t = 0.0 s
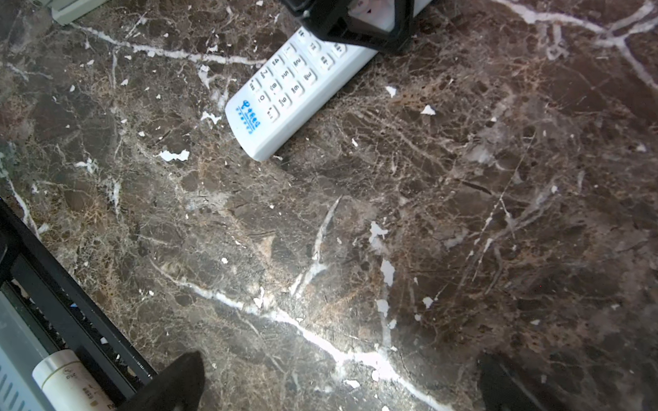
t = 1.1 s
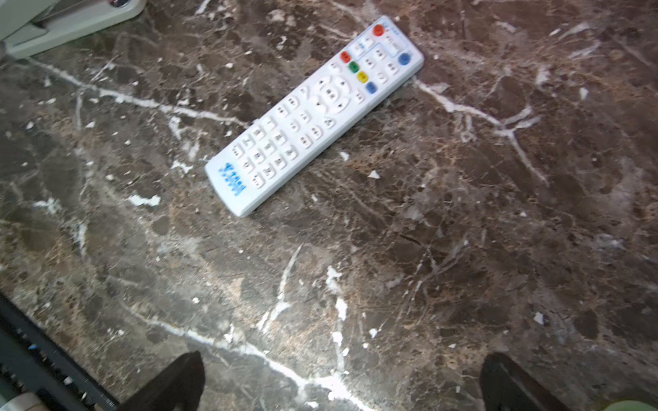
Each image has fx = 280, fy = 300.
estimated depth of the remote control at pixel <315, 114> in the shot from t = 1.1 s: 8 inches
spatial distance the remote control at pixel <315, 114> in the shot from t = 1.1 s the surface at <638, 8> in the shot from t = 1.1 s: 10 inches
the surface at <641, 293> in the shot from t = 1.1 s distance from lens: 7 inches
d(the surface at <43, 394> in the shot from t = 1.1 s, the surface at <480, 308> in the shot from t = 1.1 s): 14 inches
